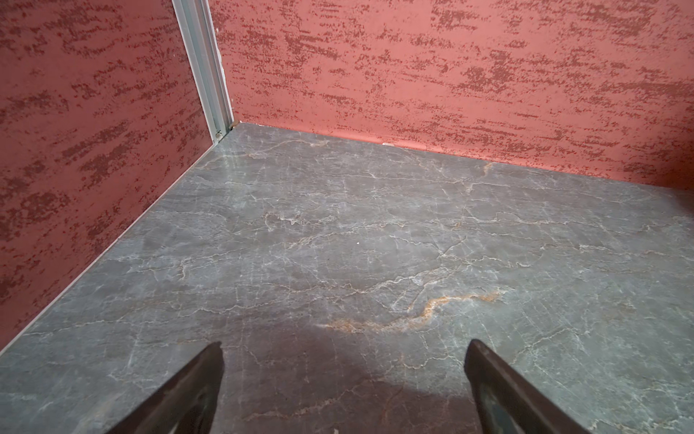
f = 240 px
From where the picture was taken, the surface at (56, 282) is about 245 mm away.
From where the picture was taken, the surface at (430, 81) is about 372 mm away.
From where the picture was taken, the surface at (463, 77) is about 362 mm away.
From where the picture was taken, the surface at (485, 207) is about 323 mm away.
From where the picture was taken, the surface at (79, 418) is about 149 mm away.
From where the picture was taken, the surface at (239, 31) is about 368 mm away.
